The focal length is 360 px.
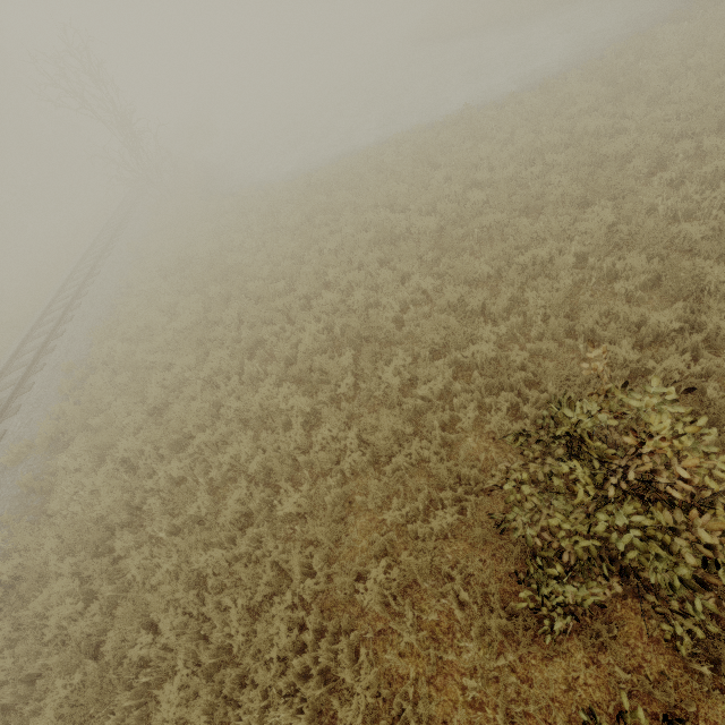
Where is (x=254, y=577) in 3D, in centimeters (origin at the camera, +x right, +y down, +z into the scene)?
(-158, 313, 528)

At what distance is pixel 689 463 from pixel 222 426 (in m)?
7.32

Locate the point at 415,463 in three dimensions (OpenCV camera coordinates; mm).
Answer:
(828, 1593, 5695)

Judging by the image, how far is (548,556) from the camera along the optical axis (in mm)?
3471

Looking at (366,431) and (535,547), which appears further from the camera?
(366,431)

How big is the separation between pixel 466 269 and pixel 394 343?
92.4 inches

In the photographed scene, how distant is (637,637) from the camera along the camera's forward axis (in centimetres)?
374

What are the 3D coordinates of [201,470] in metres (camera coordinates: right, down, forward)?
(-3.25, 2.18, 7.31)

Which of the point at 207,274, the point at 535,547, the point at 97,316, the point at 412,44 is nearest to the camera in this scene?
the point at 535,547

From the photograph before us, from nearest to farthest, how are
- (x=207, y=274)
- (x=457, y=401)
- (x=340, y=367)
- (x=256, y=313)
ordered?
(x=457, y=401), (x=340, y=367), (x=256, y=313), (x=207, y=274)

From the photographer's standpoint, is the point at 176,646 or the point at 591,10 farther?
the point at 591,10

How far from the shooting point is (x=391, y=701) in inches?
162

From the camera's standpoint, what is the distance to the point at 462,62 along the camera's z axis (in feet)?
70.3

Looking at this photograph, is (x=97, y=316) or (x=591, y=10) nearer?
(x=97, y=316)

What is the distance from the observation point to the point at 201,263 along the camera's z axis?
46.5 ft

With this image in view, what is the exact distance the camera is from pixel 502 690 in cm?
371

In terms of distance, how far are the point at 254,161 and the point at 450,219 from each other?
19599mm

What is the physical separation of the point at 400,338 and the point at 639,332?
13.6 feet

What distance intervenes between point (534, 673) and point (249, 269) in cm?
1138

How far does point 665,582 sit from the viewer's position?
2.56m

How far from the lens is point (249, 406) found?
294 inches

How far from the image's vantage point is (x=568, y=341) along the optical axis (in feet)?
20.1
